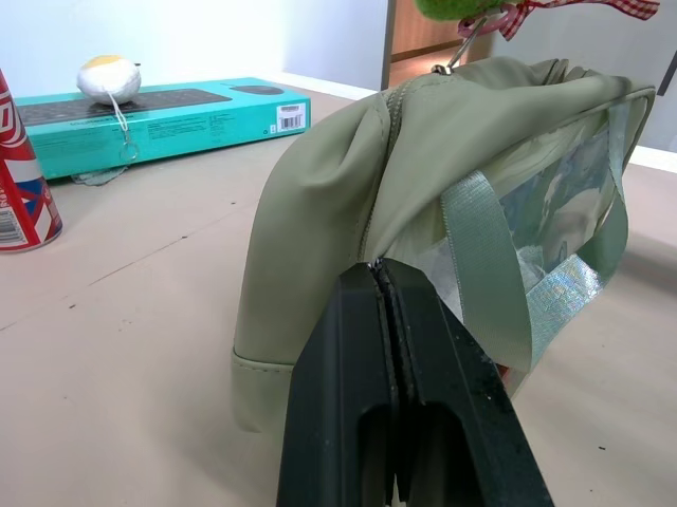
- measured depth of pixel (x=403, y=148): 4.6 in
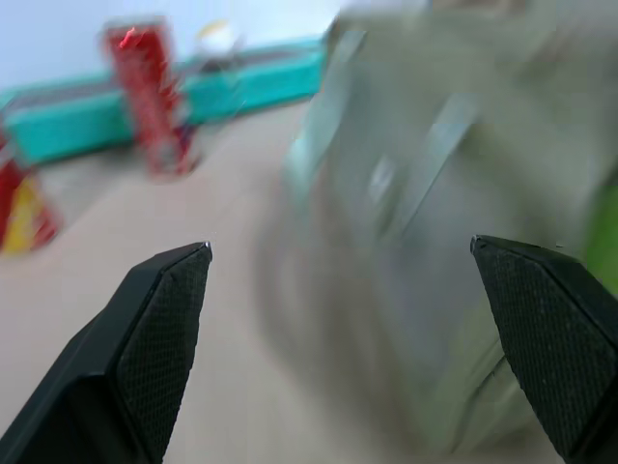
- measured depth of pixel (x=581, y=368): 2.5 in
